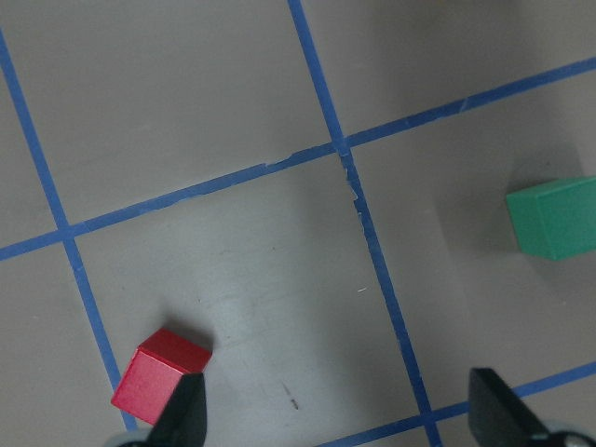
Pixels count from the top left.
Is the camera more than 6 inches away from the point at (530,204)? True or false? true
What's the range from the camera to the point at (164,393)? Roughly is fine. About 12 inches.
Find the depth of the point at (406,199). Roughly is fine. 14 inches or so.
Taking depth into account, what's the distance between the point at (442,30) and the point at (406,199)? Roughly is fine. ~5 inches
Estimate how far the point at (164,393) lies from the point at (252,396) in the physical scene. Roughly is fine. I get 3 inches.
